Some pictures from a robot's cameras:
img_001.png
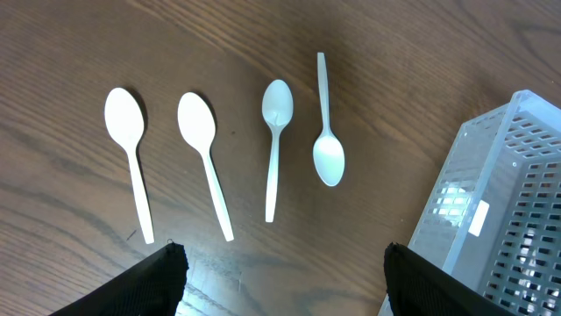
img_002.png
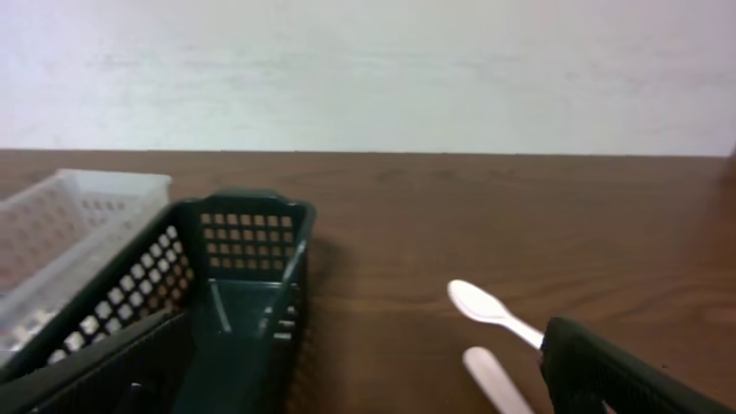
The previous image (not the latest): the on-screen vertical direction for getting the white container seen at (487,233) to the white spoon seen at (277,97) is up
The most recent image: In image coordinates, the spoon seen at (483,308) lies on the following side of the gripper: right.
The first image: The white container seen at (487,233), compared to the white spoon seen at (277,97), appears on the right side in the image.
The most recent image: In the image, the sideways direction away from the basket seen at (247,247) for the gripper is right.
